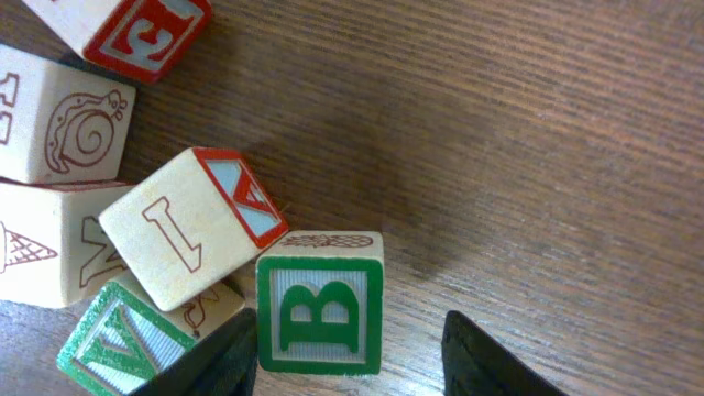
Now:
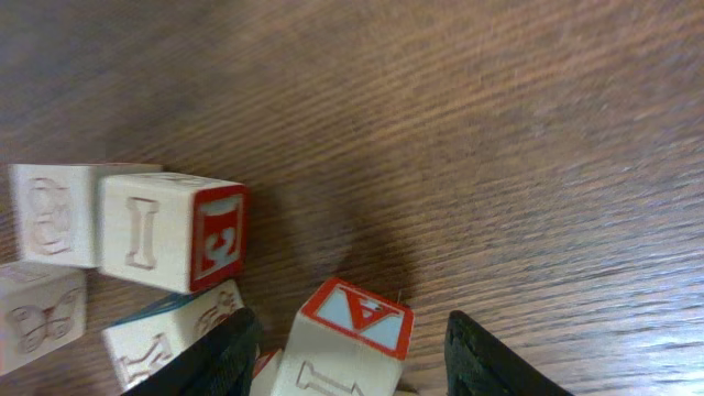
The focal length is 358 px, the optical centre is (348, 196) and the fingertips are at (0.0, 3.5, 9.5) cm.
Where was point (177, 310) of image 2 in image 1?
[55, 64]
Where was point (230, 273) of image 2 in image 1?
[138, 78]
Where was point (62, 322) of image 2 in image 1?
out of view
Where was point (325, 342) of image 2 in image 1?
[197, 191]
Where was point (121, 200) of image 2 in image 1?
out of view
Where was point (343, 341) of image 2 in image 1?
[216, 201]
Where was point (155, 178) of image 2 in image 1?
out of view
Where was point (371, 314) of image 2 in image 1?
[254, 200]
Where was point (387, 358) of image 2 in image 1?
[247, 239]
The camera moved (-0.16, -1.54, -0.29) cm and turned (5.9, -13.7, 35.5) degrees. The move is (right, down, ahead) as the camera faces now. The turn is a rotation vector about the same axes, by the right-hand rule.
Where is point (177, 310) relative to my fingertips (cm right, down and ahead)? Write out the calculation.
Match in image 1: (55, 64)
Lens distortion: small
Corrected for the turn = (55, 64) rotated by (-5.9, 13.7, -35.5) degrees = (167, 258)
Parallax in y = 258 − 310 = -52 px
Pixels from centre = 258 − 196 = 62 px
Depth = (focal length × move down − pixels from centre × move ahead) ÷ parallax = (358 × (-1.54) − 62 × (-0.29)) ÷ (-52) = (-551.32 − (-17.98)) ÷ (-52) = -533.34 ÷ (-52) = 10.3 cm
Right of the camera = (x − centre x) × depth ÷ focal length = (177 − 348) × 10.3 ÷ 358 = -4.9 cm
Down from the camera = (y − centre y) × depth ÷ focal length = (310 − 196) × 10.3 ÷ 358 = 3.3 cm
Offset = (right, down, depth) − fingertips = (-4.9, 3.3, 10.3) − (0.0, 3.5, 9.5) = (-4.9, -0.2, 0.8) cm
Would closing now pinch that exact spot? maybe
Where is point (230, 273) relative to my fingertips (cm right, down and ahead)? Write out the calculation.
Match in image 1: (138, 78)
Lens distortion: small
Corrected for the turn = (138, 78) rotated by (-5.9, 13.7, -35.5) degrees = (223, 228)
Parallax in y = 228 − 273 = -45 px
Pixels from centre = 228 − 196 = 32 px
Depth = (focal length × move down − pixels from centre × move ahead) ÷ parallax = (358 × (-1.54) − 32 × (-0.29)) ÷ (-45) = (-551.32 − (-9.28)) ÷ (-45) = -542.04 ÷ (-45) = 12.0 cm
Right of the camera = (x − centre x) × depth ÷ focal length = (230 − 348) × 12.0 ÷ 358 = -4.0 cm
Down from the camera = (y − centre y) × depth ÷ focal length = (273 − 196) × 12.0 ÷ 358 = 2.6 cm
Offset = (right, down, depth) − fingertips = (-4.0, 2.6, 12.0) − (0.0, 3.5, 9.5) = (-4.0, -0.9, 2.5) cm
Would closing now pinch that exact spot? no
